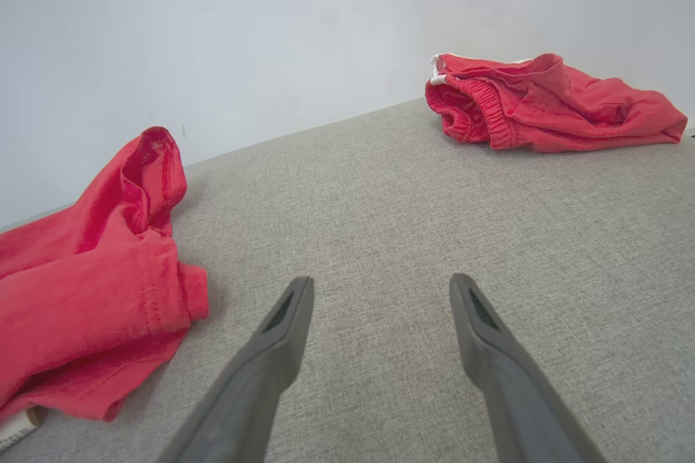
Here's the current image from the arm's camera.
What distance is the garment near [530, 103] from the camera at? I'd estimate 23.5 cm.
